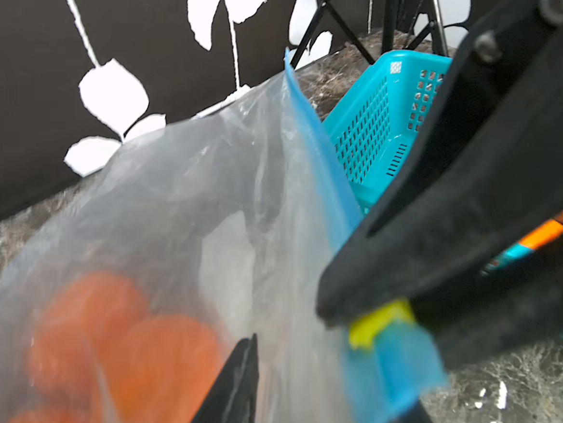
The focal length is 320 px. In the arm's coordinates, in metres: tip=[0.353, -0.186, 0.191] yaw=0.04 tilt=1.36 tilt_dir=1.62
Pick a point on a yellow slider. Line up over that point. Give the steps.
Yellow slider: pixel (380, 325)
Where the gripper would land: below the picture
Gap right in the picture ~ 0.014 m
Gap up in the picture ~ -0.017 m, after correcting for the viewing angle (in raw pixels, the point is above the landing spot)
Picture right, in the arm's axes = (cos(yaw), sin(yaw)) = (cos(0.04), sin(0.04)) = (0.999, 0.040)
Picture up, in the arm's axes = (-sin(yaw), cos(yaw)) = (-0.040, 0.999)
Move = gap right * picture right + gap up * picture up = 0.014 * (0.999, 0.040) + (-0.017) * (-0.040, 0.999) = (0.015, -0.016) m
Target = tip + move = (0.353, -0.186) + (0.015, -0.016) = (0.368, -0.202) m
Distance to move = sqrt(0.015**2 + (-0.016)**2) = 0.022 m
Lined up to begin with (within 0.02 m)? 0.022 >= 0.02, so no
